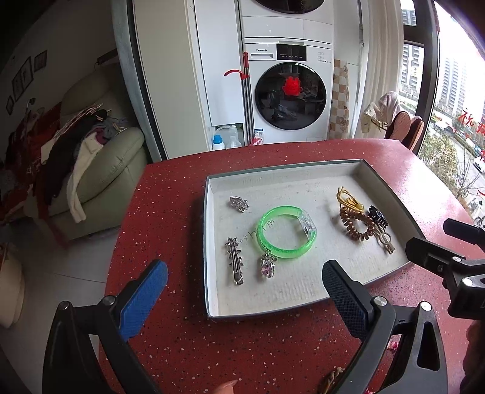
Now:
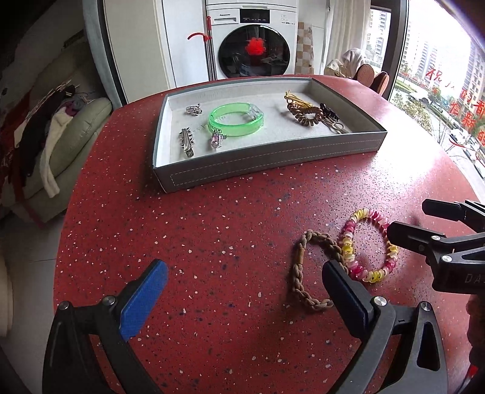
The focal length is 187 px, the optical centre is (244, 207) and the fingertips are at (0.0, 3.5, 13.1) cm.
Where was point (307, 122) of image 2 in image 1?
[358, 237]
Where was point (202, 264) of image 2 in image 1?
[249, 389]
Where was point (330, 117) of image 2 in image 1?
[379, 223]
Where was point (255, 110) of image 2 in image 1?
[308, 223]
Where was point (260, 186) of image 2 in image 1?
[306, 325]
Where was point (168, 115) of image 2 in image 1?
[210, 206]
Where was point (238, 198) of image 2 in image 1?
[284, 337]
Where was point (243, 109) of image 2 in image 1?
[294, 213]
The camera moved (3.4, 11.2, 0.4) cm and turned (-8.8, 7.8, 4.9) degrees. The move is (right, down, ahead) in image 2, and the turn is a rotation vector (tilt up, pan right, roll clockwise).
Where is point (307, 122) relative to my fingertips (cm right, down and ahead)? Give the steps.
Match in image 1: (358, 237)
Lens distortion: too large to triangulate
Depth ≈ 23.1 cm
Right of the camera ≈ 8.7 cm
Down from the camera ≈ -11.7 cm
Offset = (right, down, depth) - fingertips = (8.7, -11.7, 23.1) - (0.0, 3.5, 13.1) = (8.7, -15.2, 10.0) cm
Is that point where the fingertips would close? no
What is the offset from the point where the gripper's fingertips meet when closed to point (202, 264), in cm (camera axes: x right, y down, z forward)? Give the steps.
Match in image 1: (249, 389)
Lens distortion: too large to triangulate
Depth ≈ 13.6 cm
Right of the camera ≈ -3.2 cm
Down from the camera ≈ 4.4 cm
Offset = (right, down, depth) - fingertips = (-3.2, 4.4, 13.6) - (0.0, 3.5, 13.1) = (-3.2, 0.9, 0.5) cm
Is that point where the fingertips would close? maybe
